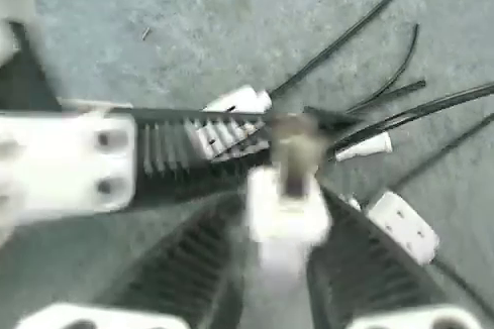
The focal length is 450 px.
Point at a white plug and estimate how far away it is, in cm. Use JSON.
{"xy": [392, 215], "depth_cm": 30.5}
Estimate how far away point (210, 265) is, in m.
0.094
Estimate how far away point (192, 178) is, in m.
0.115
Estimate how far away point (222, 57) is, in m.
0.313
